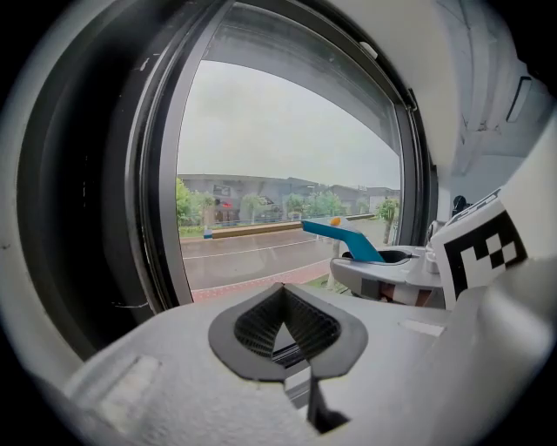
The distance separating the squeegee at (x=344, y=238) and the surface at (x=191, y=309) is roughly 165 millimetres.
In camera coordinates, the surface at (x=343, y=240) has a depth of 154 millimetres.
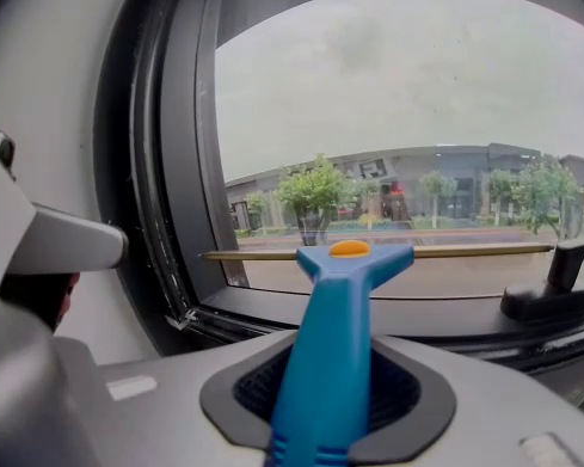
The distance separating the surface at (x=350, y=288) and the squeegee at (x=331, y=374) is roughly 39 millimetres.
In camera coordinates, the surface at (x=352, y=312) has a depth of 69 millimetres.
